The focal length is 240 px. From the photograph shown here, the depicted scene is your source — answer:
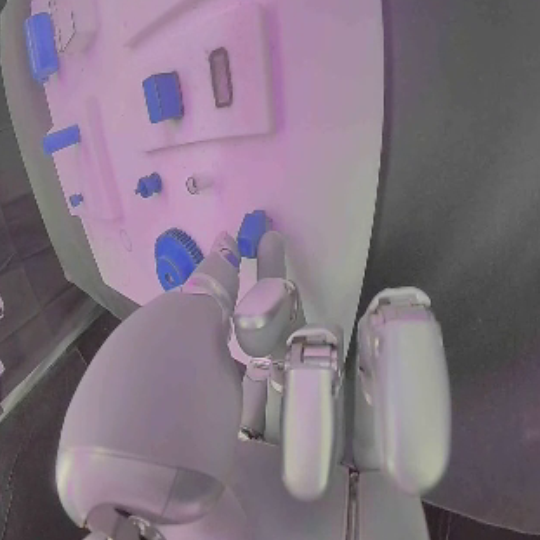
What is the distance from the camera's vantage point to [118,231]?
23.7 centimetres

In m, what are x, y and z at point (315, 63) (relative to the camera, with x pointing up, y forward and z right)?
(0.075, 0.093, 0.023)

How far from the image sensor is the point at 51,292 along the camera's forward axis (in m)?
0.86

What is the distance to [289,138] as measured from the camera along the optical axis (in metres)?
0.11

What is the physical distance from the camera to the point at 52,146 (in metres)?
0.15

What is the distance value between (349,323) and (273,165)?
0.283 feet

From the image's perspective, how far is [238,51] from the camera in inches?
3.82

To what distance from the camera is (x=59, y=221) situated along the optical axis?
1.180ft

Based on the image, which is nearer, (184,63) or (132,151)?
(184,63)

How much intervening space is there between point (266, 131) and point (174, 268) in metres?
0.11

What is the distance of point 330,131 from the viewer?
0.10 meters

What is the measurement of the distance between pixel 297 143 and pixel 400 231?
6.2 centimetres

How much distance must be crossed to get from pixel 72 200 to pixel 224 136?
23.0 centimetres

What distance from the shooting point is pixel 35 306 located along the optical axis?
0.77 m

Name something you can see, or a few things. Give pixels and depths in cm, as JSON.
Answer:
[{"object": "peg", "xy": [252, 237], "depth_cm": 12.0}]

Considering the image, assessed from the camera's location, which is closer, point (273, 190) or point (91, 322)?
point (273, 190)

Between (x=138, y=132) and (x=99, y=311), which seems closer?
(x=138, y=132)

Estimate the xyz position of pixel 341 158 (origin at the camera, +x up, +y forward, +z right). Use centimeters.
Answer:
(4.2, 10.7, 3.5)
